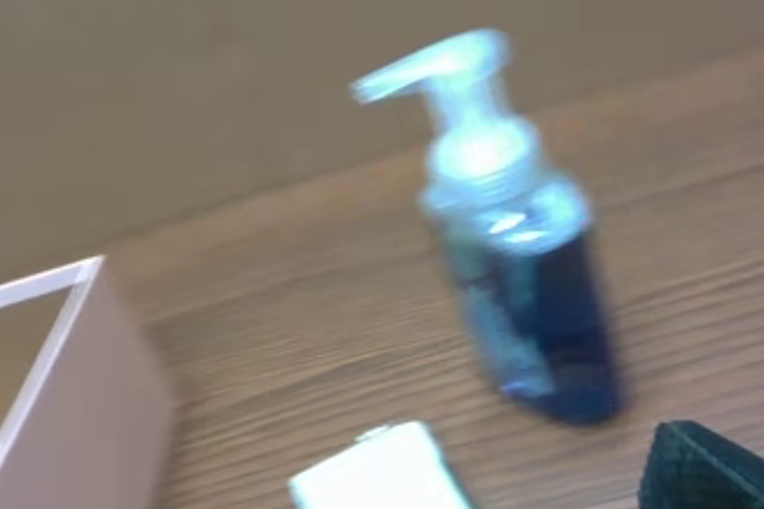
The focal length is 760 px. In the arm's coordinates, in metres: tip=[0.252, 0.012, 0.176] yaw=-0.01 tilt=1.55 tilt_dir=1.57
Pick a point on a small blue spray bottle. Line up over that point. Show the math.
Small blue spray bottle: at (505, 206)
Spot straight below the gripper: below the picture
Offset right in the picture ≈ 0.061 m
Offset up in the picture ≈ 0.189 m
Picture right, in the arm's axes = (cos(yaw), sin(yaw)) = (cos(-0.01), sin(-0.01)) = (1.000, -0.010)
Picture up, in the arm's axes = (-sin(yaw), cos(yaw)) = (0.010, 1.000)
Move = offset right × picture right + offset up × picture up = 0.061 × (1.000, -0.010) + 0.189 × (0.010, 1.000) = (0.063, 0.188) m
New position = tip + move = (0.252, 0.012) + (0.063, 0.188) = (0.315, 0.200) m
Distance to move = √(0.063² + 0.188²) = 0.198 m
Lined up already (within 0.02 m)? 0.198 ≥ 0.02, so no
